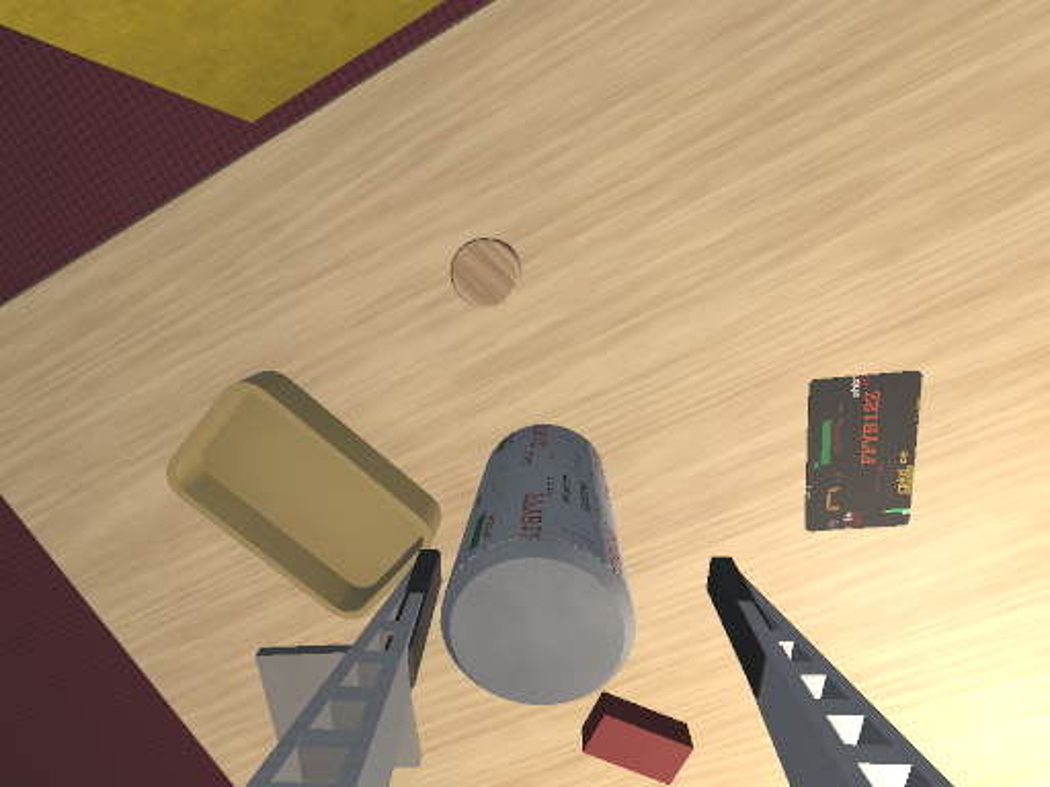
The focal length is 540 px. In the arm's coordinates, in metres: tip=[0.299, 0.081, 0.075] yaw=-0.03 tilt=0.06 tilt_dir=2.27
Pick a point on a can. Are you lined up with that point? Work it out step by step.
Can: at (540, 574)
Where the gripper would land: (565, 387)
Offset right in the image ≈ -0.008 m
Offset up in the image ≈ -0.028 m
Image right, in the arm's axes = (cos(yaw), sin(yaw)) = (cos(-0.03), sin(-0.03)) = (1.000, -0.030)
Image up, in the arm's axes = (-sin(yaw), cos(yaw)) = (0.030, 1.000)
Move = offset right × image right + offset up × image up = -0.008 × (1.000, -0.030) + (-0.028) × (0.030, 1.000) = (-0.009, -0.028) m
Goal = tip + move = (0.299, 0.081) + (-0.009, -0.028) = (0.290, 0.053) m
Distance to move = √((-0.009)² + (-0.028)²) = 0.029 m
Lined up (within 0.02 m)? 0.029 ≥ 0.02, so no
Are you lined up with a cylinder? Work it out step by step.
Cylinder: at (485, 271)
Where the gripper would land: (565, 387)
Offset right in the image ≈ -0.038 m
Offset up in the image ≈ 0.060 m
Image right, in the arm's axes = (cos(yaw), sin(yaw)) = (cos(-0.03), sin(-0.03)) = (1.000, -0.030)
Image up, in the arm's axes = (-sin(yaw), cos(yaw)) = (0.030, 1.000)
Move = offset right × image right + offset up × image up = -0.038 × (1.000, -0.030) + 0.060 × (0.030, 1.000) = (-0.036, 0.061) m
Goal = tip + move = (0.299, 0.081) + (-0.036, 0.061) = (0.263, 0.142) m
Distance to move = √((-0.036)² + 0.061²) = 0.071 m
Lined up (within 0.02 m)? 0.071 ≥ 0.02, so no
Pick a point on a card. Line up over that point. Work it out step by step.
Card: at (862, 449)
Where the gripper would land: (565, 387)
Offset right in the image ≈ 0.155 m
Offset up in the image ≈ -0.028 m
Image right, in the arm's axes = (cos(yaw), sin(yaw)) = (cos(-0.03), sin(-0.03)) = (1.000, -0.030)
Image up, in the arm's axes = (-sin(yaw), cos(yaw)) = (0.030, 1.000)
Move = offset right × image right + offset up × image up = 0.155 × (1.000, -0.030) + (-0.028) × (0.030, 1.000) = (0.154, -0.033) m
Goal = tip + move = (0.299, 0.081) + (0.154, -0.033) = (0.453, 0.048) m
Distance to move = √(0.154² + (-0.033)²) = 0.157 m
Lined up to begin with (within 0.02 m)? 0.157 ≥ 0.02, so no
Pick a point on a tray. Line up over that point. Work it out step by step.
Tray: at (304, 492)
Where the gripper would land: (565, 387)
Offset right in the image ≈ -0.144 m
Offset up in the image ≈ -0.064 m
Image right, in the arm's axes = (cos(yaw), sin(yaw)) = (cos(-0.03), sin(-0.03)) = (1.000, -0.030)
Image up, in the arm's axes = (-sin(yaw), cos(yaw)) = (0.030, 1.000)
Move = offset right × image right + offset up × image up = -0.144 × (1.000, -0.030) + (-0.064) × (0.030, 1.000) = (-0.146, -0.060) m
Goal = tip + move = (0.299, 0.081) + (-0.146, -0.060) = (0.153, 0.021) m
Distance to move = √((-0.146)² + (-0.060)²) = 0.158 m
Lined up to begin with (within 0.02 m)? 0.158 ≥ 0.02, so no
